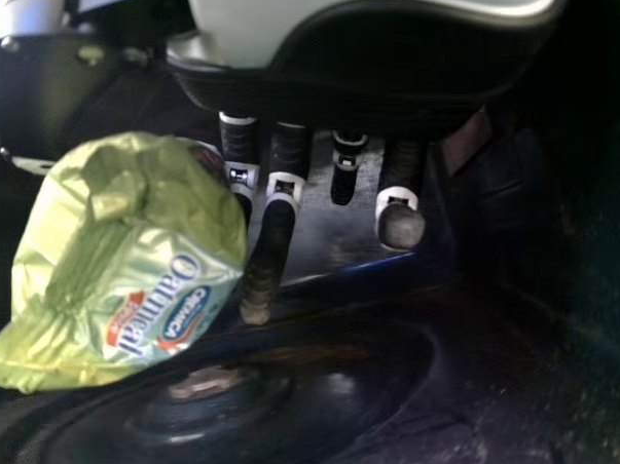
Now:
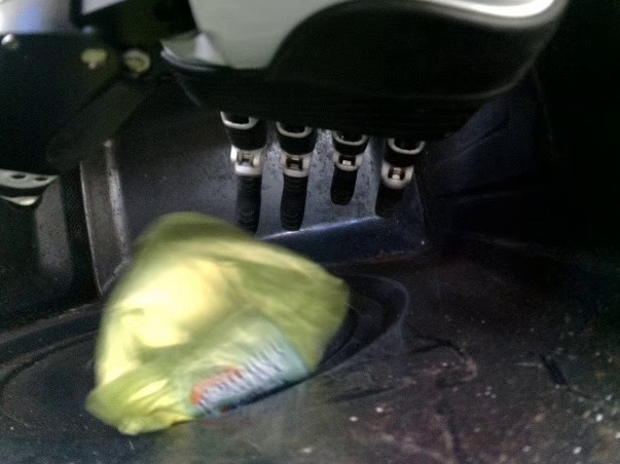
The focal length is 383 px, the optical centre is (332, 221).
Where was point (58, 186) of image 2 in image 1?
hidden
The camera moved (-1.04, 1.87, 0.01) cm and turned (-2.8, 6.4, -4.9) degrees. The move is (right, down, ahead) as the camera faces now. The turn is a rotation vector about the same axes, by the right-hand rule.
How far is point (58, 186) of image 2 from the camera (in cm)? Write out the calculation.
Match in image 1: hidden, so can't triangulate
Estimated depth ≈ 28.3 cm
